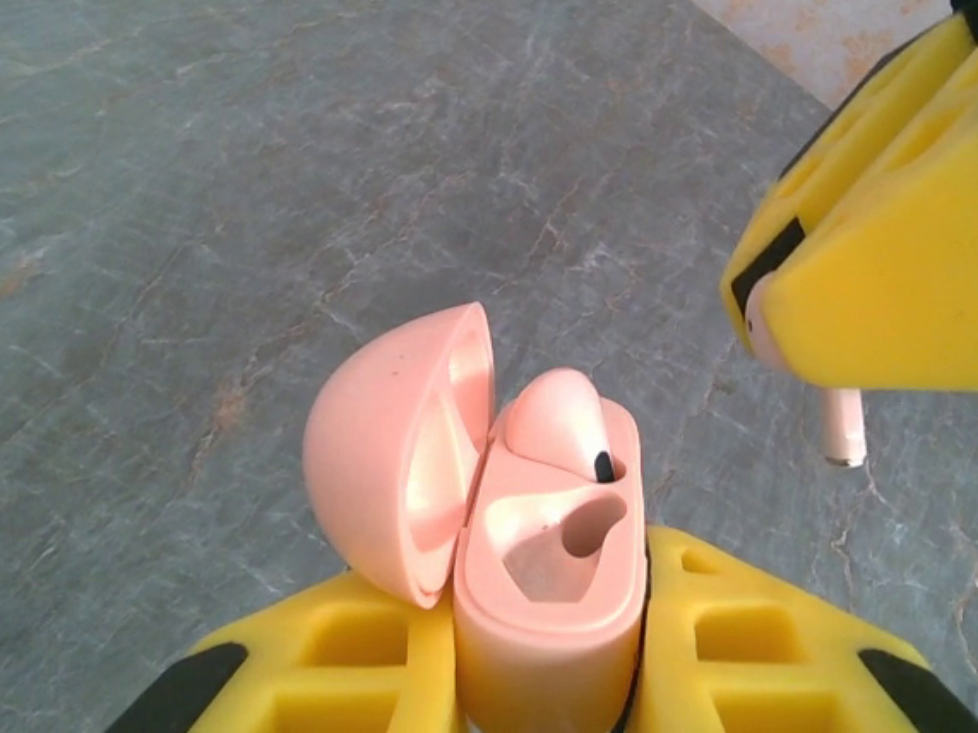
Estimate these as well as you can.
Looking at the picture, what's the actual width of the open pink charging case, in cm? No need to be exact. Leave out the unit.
5

